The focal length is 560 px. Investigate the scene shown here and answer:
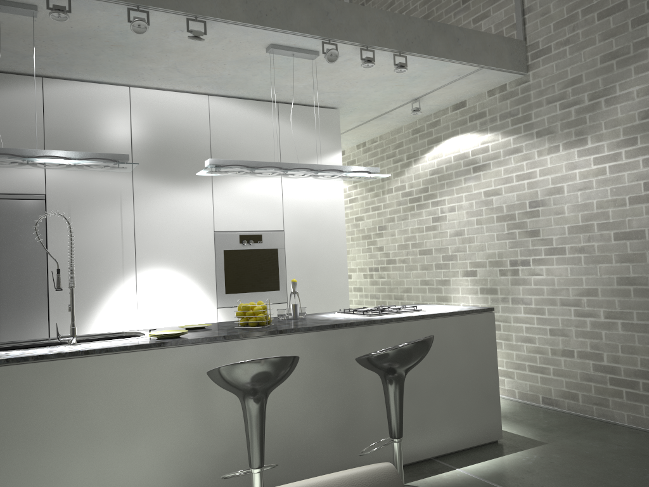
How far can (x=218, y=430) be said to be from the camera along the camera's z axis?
10.2ft

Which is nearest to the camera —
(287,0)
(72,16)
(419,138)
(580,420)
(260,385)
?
(260,385)

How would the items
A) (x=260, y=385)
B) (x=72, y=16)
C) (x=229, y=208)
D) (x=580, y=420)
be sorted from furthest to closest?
1. (x=229, y=208)
2. (x=580, y=420)
3. (x=72, y=16)
4. (x=260, y=385)

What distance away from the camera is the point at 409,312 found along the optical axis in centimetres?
403

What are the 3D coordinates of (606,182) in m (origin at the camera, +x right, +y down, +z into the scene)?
(2.23, -0.48, 4.43)

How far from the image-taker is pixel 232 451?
3135 mm

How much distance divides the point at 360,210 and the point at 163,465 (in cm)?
508

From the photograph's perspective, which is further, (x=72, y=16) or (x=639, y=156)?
(x=639, y=156)

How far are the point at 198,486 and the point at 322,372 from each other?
938 mm

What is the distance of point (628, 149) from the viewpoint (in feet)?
14.0

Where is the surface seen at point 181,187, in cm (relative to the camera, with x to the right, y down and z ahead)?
(-128, -50, 502)

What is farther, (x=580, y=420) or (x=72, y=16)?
(x=580, y=420)

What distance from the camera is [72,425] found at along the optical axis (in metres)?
2.76

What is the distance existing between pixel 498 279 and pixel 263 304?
2782 millimetres

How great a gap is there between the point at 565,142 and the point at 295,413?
127 inches

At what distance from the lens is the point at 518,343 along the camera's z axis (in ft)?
17.2

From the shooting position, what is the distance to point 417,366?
3.79 meters

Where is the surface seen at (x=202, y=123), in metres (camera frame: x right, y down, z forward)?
(-1.12, -1.09, 5.15)

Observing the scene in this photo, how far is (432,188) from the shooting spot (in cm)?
628

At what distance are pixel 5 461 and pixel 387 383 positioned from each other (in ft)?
6.25

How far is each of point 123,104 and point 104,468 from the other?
3125mm

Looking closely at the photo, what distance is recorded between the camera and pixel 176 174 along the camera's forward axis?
5.00 metres

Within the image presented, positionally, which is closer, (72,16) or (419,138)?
(72,16)
